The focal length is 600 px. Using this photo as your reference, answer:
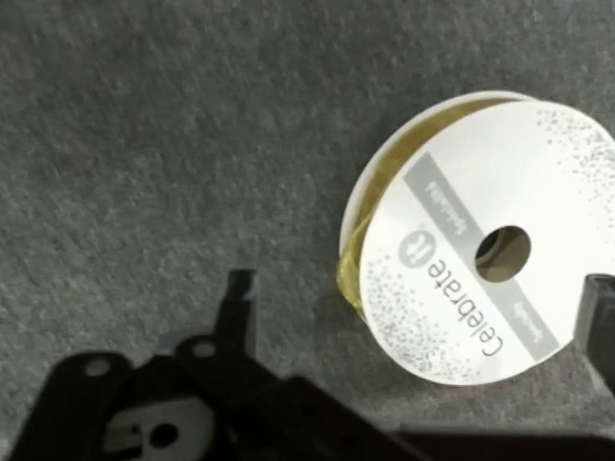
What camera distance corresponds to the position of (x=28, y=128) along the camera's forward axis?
174 millimetres

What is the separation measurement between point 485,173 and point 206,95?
0.294ft

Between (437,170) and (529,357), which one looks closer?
(437,170)

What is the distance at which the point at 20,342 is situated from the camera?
0.196 metres

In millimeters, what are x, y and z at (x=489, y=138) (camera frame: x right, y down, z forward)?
(56, -28, 182)

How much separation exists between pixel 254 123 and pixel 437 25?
6.6cm

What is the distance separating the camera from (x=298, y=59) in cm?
18.4

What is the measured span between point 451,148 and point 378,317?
60 mm

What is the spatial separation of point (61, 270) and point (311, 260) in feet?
0.269

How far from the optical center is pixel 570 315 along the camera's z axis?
8.51 inches

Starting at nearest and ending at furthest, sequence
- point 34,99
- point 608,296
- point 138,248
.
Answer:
point 608,296 < point 34,99 < point 138,248

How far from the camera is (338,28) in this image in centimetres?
18.4

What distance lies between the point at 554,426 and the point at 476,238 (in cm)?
12.7

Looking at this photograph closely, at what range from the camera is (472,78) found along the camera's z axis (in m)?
0.199

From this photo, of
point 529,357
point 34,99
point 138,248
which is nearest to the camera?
point 34,99

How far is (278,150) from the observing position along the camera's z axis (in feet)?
0.634

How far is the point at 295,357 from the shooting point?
0.733ft

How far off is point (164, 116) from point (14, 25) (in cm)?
4.6

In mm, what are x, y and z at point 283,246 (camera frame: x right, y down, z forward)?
(-8, 5, 206)

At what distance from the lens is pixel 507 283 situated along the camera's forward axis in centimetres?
20.5

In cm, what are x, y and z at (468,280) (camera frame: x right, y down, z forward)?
(5.4, 1.7, 20.1)

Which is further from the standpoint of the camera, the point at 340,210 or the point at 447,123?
the point at 340,210

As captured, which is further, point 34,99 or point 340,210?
point 340,210
